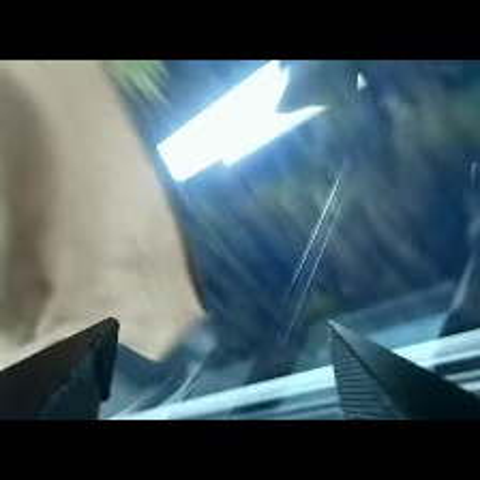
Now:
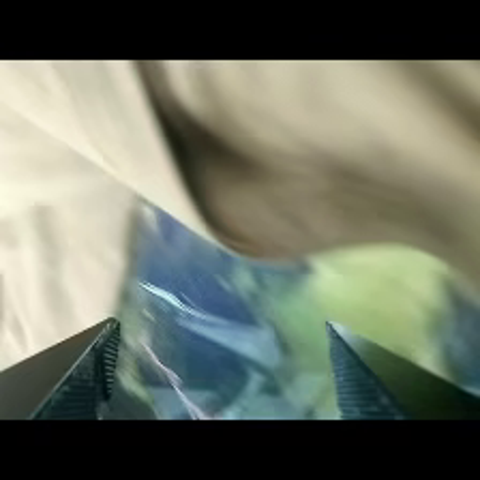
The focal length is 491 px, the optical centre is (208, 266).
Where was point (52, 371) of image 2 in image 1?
on the gripper
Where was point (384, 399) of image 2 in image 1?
on the gripper
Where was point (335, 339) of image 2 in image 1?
on the gripper
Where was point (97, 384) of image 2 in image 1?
on the gripper
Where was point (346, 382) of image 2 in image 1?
on the gripper
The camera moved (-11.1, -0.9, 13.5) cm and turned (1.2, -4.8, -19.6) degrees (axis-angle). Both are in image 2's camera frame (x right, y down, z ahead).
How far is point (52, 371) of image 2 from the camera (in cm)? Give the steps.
Same point in image 1: it moves with the camera, so can't triangulate
Depth ≈ 12.0 cm
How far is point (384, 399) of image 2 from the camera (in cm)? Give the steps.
Same point in image 1: it moves with the camera, so can't triangulate
Depth ≈ 12.3 cm
